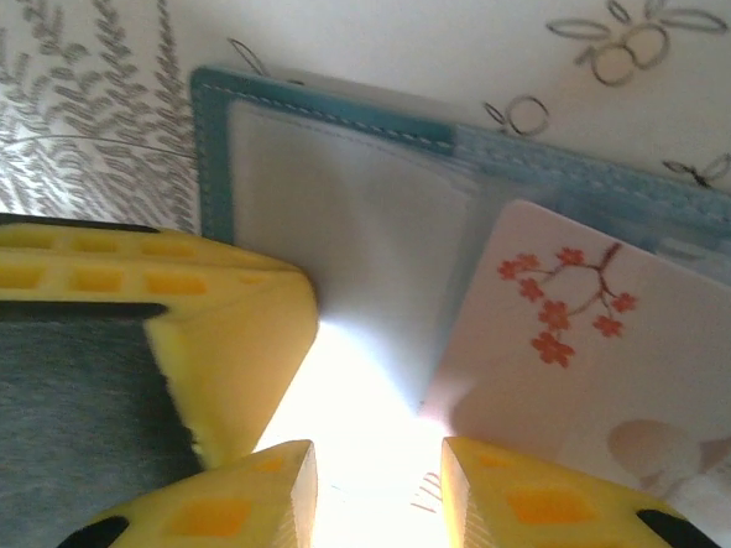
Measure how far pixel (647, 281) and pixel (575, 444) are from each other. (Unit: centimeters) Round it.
4

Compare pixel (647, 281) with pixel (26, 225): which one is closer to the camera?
pixel (647, 281)

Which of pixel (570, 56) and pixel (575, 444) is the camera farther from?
pixel (575, 444)

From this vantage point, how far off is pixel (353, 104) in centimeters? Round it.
9

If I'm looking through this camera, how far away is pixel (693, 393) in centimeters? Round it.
7

